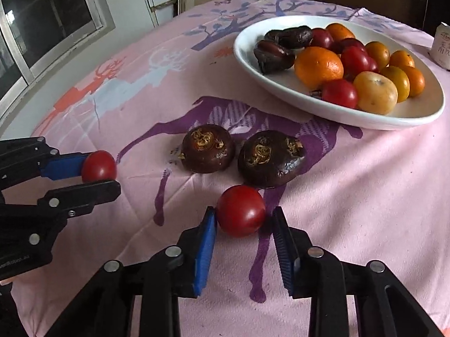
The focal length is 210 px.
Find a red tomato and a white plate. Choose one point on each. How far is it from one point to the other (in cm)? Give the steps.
Red tomato: at (240, 206), depth ≈ 11.0 cm
White plate: at (421, 113), depth ≈ 14.6 cm
Offset across the image ≈ 18.8 cm
Depth offset = 14.6 − 11.0 = 3.6 cm
Total distance = √(offset across the image² + depth offset²) = √(18.8² + 3.6²) = 19.1 cm
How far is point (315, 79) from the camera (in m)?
0.165
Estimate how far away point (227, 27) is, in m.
0.345
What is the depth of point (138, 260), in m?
0.118
